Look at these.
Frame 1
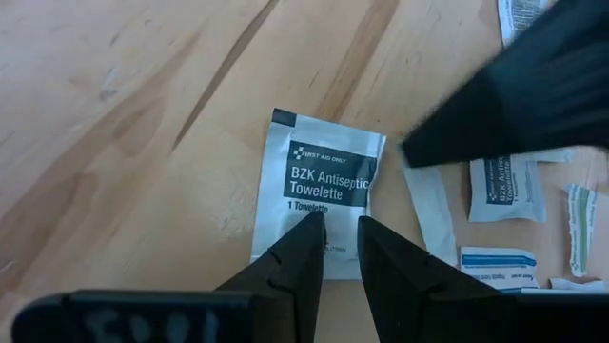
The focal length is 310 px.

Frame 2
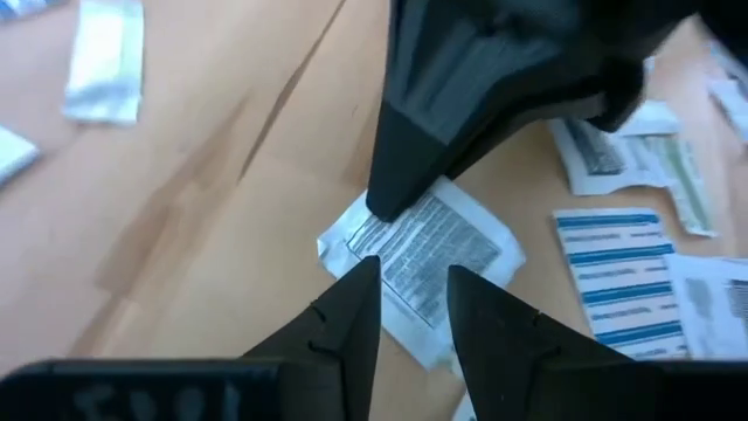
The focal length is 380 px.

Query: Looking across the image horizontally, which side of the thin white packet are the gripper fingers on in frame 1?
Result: Left.
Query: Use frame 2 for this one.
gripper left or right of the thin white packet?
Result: Right.
